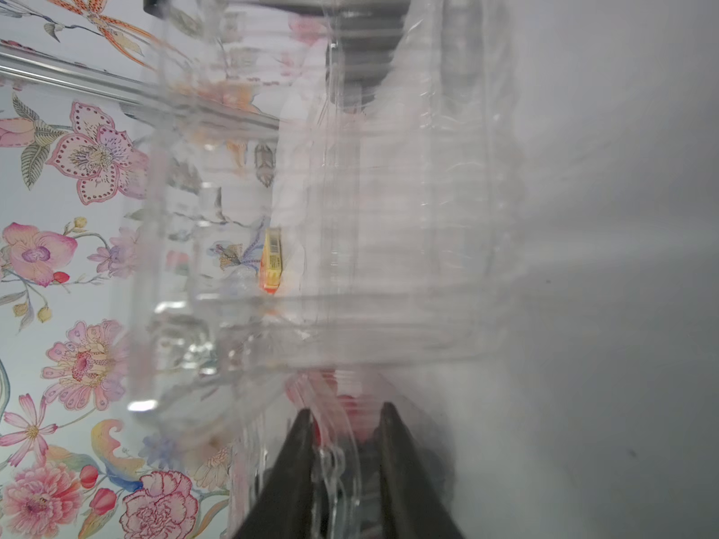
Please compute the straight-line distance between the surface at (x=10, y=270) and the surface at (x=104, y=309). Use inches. 5.7in
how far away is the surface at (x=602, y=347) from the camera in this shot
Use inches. 3.3in
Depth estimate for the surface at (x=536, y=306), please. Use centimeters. 9.9cm
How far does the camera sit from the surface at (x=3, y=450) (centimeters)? 47.5cm
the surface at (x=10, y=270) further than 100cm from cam no
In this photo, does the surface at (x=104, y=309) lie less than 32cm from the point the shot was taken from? no
